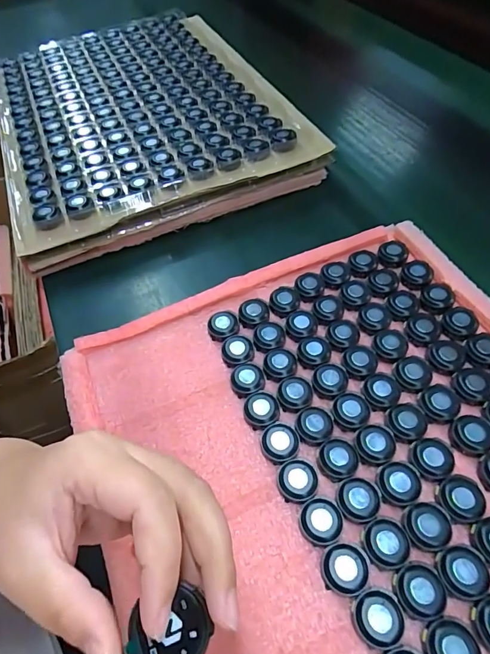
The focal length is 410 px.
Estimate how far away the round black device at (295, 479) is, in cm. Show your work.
Endpoints: (297, 459), (297, 503)
True span: about 3.2 cm
Apparent span = 503 - 459 = 44 px
Depth = focal length * true span / apparent span = 410 * 3.2 / 44 = 29.8 cm
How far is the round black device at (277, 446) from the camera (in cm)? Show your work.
Endpoints: (280, 423), (280, 463)
True span: about 3.1 cm
Apparent span = 463 - 423 = 40 px
Depth = focal length * true span / apparent span = 410 * 3.1 / 40 = 31.8 cm
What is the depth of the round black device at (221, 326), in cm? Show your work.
Endpoints: (207, 326), (239, 326)
True span: about 3.0 cm
Apparent span = 239 - 207 = 32 px
Depth = focal length * true span / apparent span = 410 * 3.0 / 32 = 38.4 cm
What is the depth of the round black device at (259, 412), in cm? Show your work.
Endpoints: (261, 392), (261, 429)
True span: about 3.0 cm
Apparent span = 429 - 392 = 37 px
Depth = focal length * true span / apparent span = 410 * 3.0 / 37 = 33.2 cm
